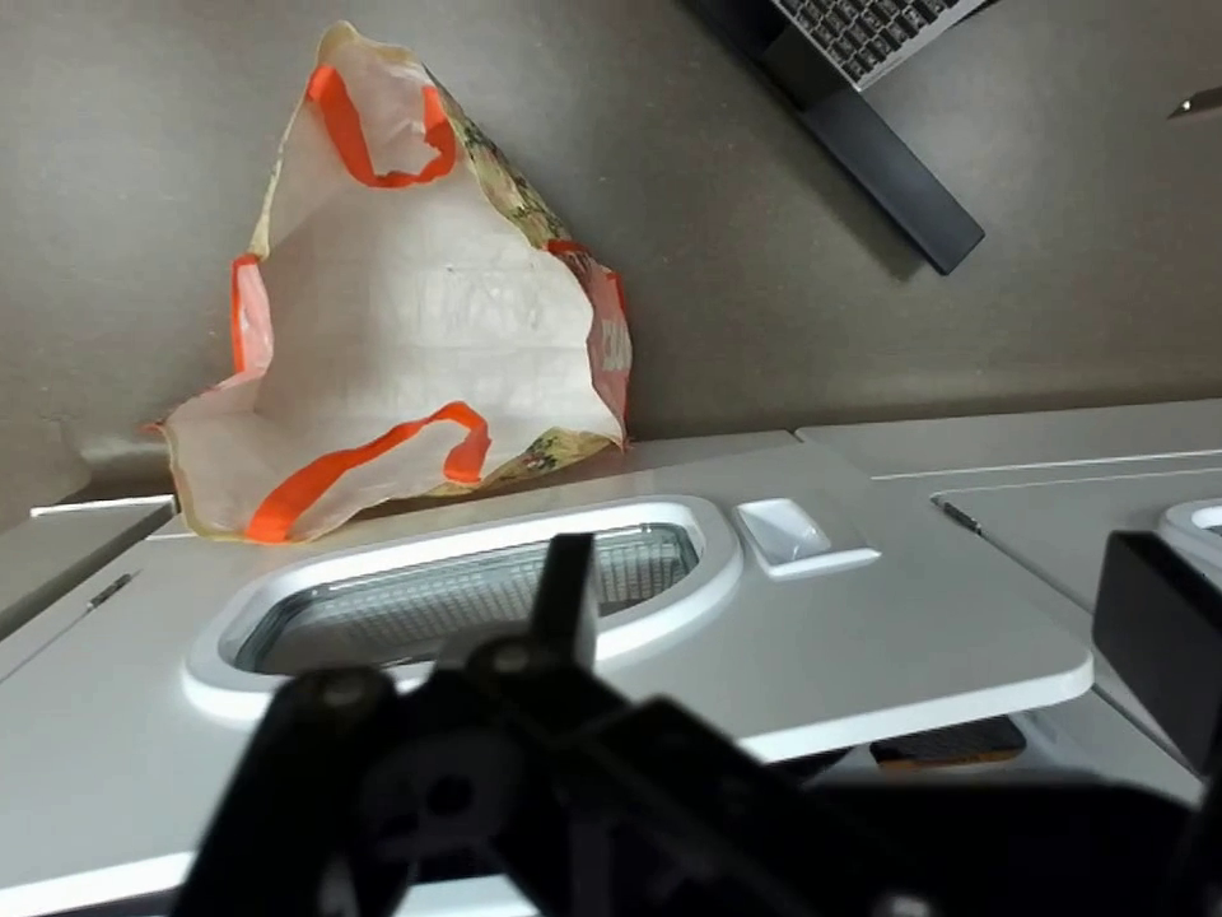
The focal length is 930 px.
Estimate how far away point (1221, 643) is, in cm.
12.6
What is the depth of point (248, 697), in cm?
48.1
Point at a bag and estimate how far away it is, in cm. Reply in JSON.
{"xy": [433, 354], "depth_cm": 115.1}
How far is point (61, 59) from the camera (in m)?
1.051
